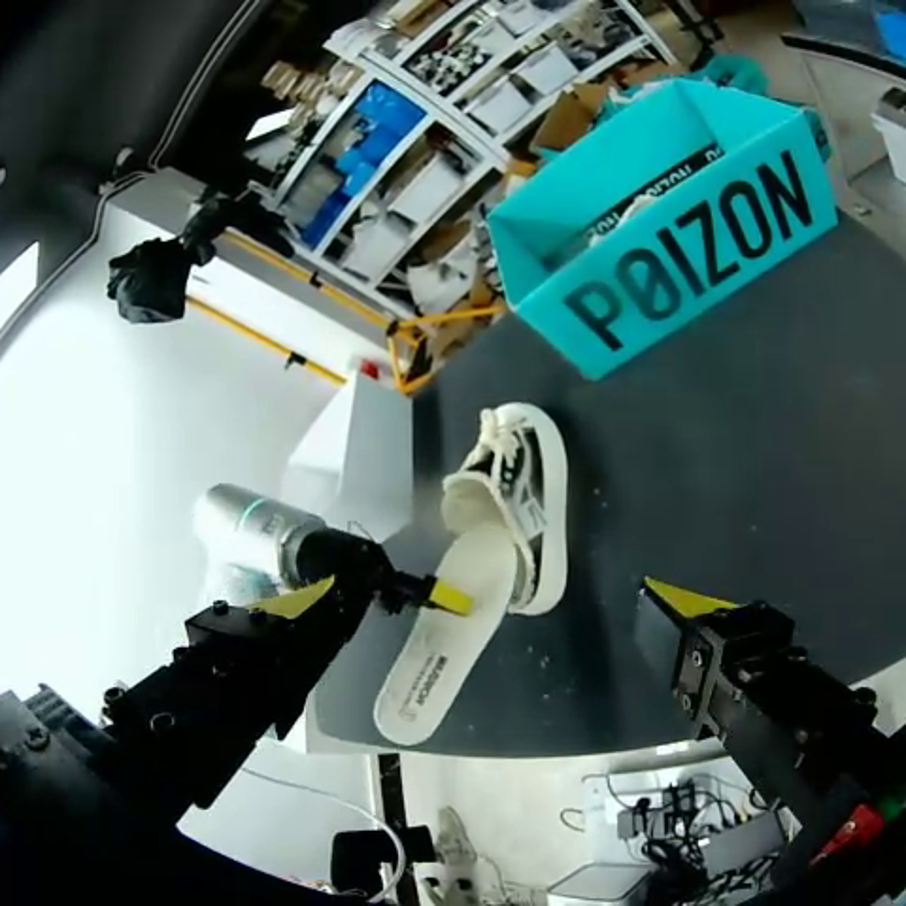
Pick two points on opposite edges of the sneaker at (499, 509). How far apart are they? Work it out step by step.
True size ≈ 13.5 cm
Edges: (442, 509), (565, 509)
Size in the image = 565 − 442 = 123 px
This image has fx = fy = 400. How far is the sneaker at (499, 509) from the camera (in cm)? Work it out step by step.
Depth = focal length × true size / size in the image = 400 × 13.5 / 123 = 43.9 cm
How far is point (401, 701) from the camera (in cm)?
29.7
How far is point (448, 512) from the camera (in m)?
0.43
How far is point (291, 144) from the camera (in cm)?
159.1
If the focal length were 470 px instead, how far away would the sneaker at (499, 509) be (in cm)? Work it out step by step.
Depth = focal length × true size / size in the image = 470 × 13.5 / 123 = 51.6 cm
